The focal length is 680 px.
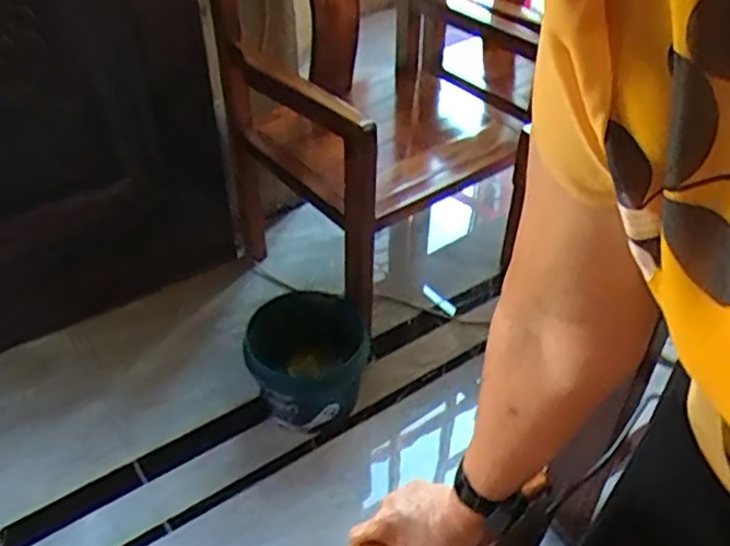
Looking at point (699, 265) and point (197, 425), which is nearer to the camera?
point (699, 265)

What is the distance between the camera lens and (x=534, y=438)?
0.497m

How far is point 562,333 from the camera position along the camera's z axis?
1.366ft

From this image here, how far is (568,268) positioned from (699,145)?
0.415 ft

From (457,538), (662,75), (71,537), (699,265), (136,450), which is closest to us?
(662,75)

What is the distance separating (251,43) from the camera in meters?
1.515

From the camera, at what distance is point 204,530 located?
1301 millimetres

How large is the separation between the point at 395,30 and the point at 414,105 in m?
0.207

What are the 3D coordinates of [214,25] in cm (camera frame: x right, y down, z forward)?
(-32.4, -53.4, 146.2)

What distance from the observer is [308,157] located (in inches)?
61.53

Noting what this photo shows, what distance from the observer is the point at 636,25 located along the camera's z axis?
254mm

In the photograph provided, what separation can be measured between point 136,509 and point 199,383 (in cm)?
32.7

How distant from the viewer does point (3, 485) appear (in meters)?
1.398

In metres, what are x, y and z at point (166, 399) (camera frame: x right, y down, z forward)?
(-0.458, 0.291, 1.565)

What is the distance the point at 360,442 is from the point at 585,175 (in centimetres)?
120.5

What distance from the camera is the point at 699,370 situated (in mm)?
318

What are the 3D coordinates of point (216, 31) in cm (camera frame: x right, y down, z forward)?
(-31.7, -51.8, 145.1)

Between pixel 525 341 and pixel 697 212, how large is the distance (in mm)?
206

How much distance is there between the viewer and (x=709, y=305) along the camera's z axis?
0.940 ft

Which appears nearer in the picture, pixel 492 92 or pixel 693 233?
pixel 693 233

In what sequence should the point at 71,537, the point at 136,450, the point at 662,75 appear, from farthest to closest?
the point at 136,450
the point at 71,537
the point at 662,75

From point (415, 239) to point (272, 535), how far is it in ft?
3.599
